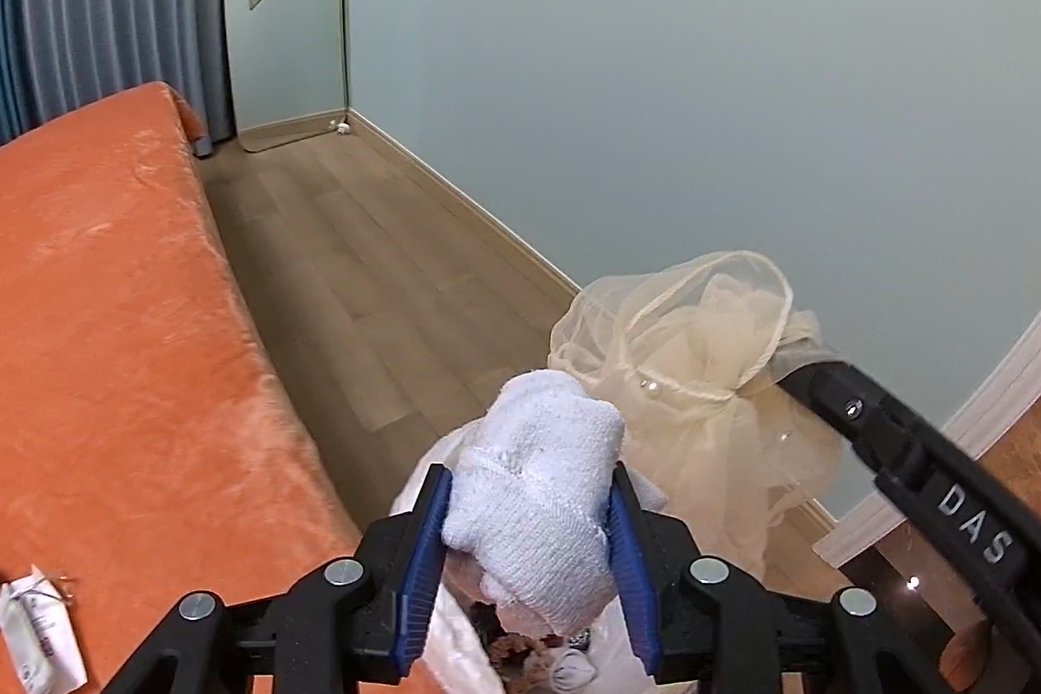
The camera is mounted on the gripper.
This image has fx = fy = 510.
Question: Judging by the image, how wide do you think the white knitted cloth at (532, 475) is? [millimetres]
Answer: 32 mm

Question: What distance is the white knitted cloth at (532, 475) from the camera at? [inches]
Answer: 4.0 in

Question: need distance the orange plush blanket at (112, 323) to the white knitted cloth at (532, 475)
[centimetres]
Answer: 57.9 cm

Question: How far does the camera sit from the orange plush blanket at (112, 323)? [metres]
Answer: 0.435 m

